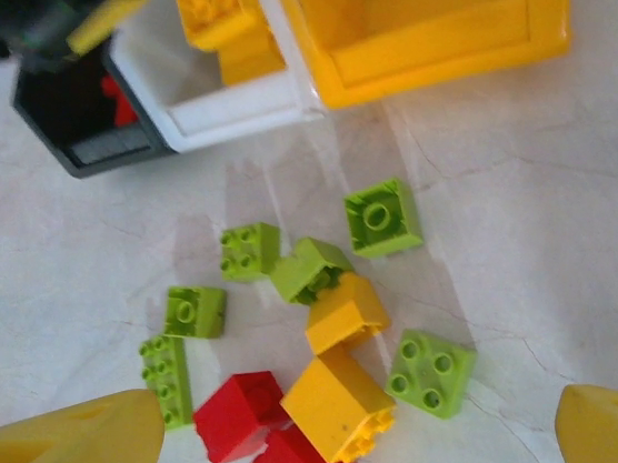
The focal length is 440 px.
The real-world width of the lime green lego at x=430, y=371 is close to 34 millimeters.
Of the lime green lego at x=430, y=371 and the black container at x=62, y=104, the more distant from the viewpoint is the black container.
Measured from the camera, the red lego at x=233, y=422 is 226 millimeters away.
